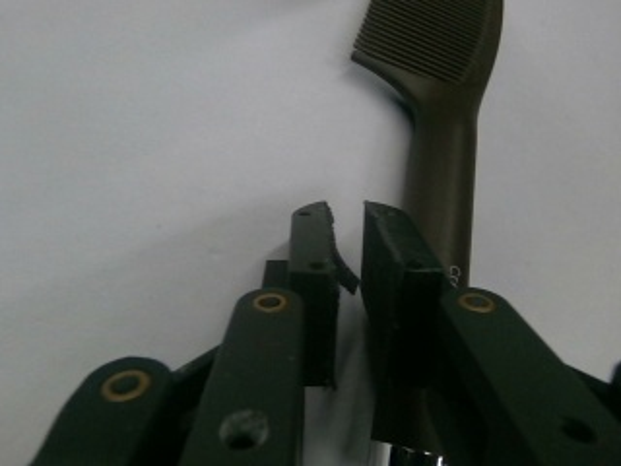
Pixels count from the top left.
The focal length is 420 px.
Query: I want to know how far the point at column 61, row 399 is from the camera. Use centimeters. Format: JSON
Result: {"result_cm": 8}
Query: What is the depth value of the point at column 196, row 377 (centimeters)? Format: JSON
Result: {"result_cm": 7}
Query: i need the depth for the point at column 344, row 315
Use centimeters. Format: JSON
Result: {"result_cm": 10}
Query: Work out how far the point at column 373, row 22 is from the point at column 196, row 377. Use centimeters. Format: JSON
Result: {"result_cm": 12}
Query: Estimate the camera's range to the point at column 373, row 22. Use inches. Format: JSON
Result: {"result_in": 5}
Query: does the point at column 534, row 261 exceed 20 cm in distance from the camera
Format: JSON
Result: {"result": false}
